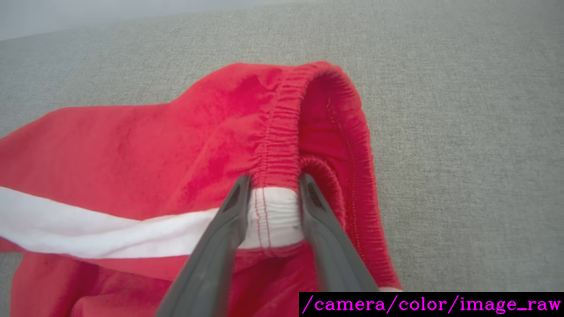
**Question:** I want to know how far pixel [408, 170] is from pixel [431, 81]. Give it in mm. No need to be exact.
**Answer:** 77 mm.

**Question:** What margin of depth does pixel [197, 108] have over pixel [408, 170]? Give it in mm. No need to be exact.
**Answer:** 24 mm.

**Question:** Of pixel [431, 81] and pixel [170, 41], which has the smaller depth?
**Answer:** Pixel [431, 81].

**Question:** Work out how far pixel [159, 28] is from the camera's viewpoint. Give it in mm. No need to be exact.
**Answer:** 205 mm.

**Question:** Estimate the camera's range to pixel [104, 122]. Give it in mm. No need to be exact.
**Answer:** 165 mm.

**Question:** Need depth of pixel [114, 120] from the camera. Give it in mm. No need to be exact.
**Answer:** 165 mm.

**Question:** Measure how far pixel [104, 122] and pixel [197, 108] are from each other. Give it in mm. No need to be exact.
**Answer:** 78 mm.

